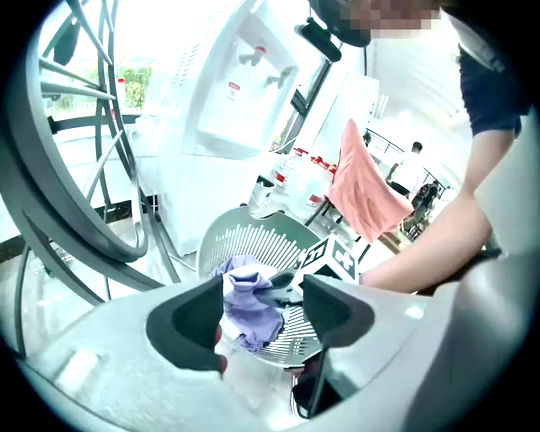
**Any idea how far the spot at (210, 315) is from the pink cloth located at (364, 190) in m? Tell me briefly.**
Estimated: 0.924 m.

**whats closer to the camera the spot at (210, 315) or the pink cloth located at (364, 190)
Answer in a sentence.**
The spot at (210, 315) is closer to the camera.

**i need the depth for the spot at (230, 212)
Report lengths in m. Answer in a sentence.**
I'd estimate 0.297 m.

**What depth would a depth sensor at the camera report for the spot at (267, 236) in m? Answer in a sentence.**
Its depth is about 0.418 m.

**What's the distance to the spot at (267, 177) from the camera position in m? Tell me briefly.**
Roughly 1.179 m from the viewpoint.

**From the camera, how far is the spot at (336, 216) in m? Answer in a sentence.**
It's roughly 1.498 m from the lens.

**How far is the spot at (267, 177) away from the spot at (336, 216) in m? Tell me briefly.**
Estimated: 1.012 m.

